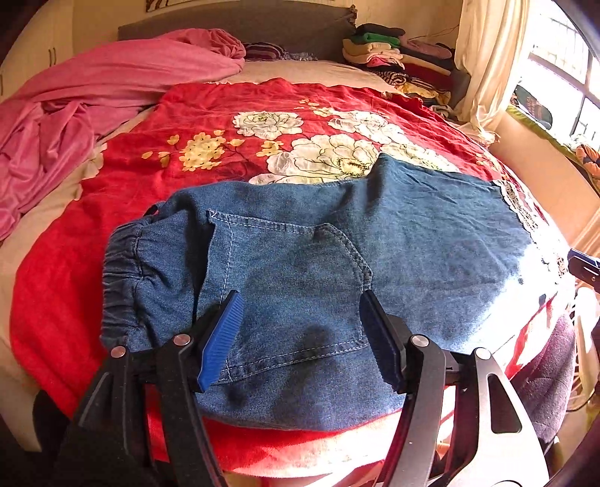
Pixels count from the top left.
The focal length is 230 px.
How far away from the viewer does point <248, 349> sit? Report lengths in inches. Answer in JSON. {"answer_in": 4.4}
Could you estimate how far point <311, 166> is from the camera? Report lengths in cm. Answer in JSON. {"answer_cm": 25.6}
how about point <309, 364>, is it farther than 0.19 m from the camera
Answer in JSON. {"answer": false}
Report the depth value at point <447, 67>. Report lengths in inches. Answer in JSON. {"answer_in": 48.7}
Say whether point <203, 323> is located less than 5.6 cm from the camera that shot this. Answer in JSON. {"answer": false}
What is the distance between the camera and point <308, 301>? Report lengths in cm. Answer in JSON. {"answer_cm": 13.5}
